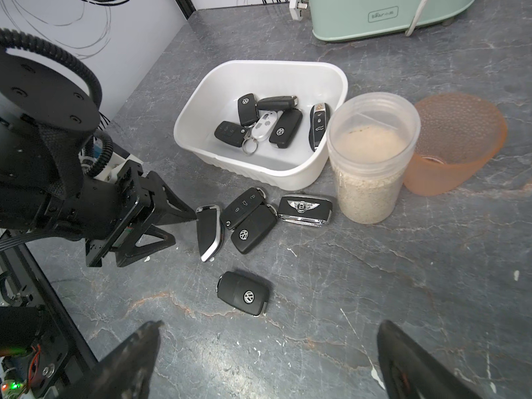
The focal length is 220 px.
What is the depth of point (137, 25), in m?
0.623
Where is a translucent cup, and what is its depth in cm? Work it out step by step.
Position in the image: (373, 125)
Edges: (327, 142), (405, 168)
Apparent span = √((405 - 327)² + (168 - 142)²) = 82 px
True span ≈ 5.9 cm
Depth = focal length · true span / apparent span = 220 · 5.9 / 82 = 15.8 cm
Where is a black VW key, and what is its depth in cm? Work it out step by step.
Position in the image: (249, 200)
Edges: (223, 224), (261, 189)
Apparent span = √((261 - 223)² + (224 - 189)²) = 52 px
True span ≈ 6.8 cm
Depth = focal length · true span / apparent span = 220 · 6.8 / 52 = 28.8 cm
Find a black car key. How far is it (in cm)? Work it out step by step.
Position in the image: (240, 291)
Edges: (217, 283), (266, 303)
Apparent span = √((266 - 217)² + (303 - 283)²) = 53 px
True span ≈ 6.5 cm
Depth = focal length · true span / apparent span = 220 · 6.5 / 53 = 27.0 cm
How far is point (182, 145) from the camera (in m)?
0.328
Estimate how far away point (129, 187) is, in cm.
22.4
